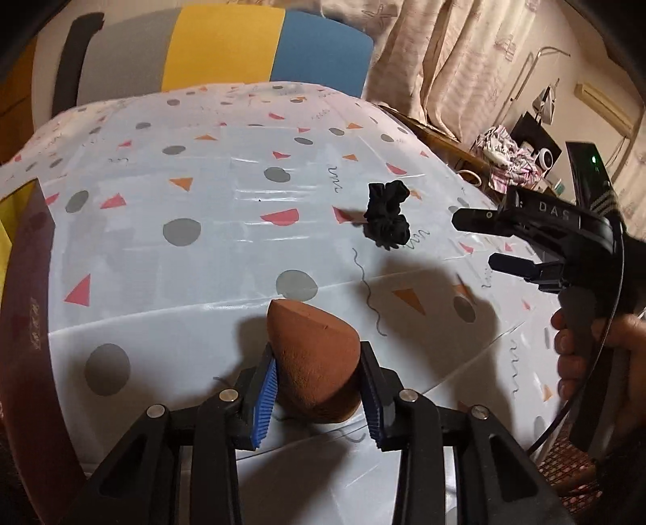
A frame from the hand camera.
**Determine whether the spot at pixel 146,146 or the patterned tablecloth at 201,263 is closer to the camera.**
The patterned tablecloth at 201,263, it seems.

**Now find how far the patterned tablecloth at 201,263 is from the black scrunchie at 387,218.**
Best guess: 17.3 cm.

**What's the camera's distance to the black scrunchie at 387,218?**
23.2 cm from the camera.

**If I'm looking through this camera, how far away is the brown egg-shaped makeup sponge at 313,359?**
Roughly 10.0 cm.

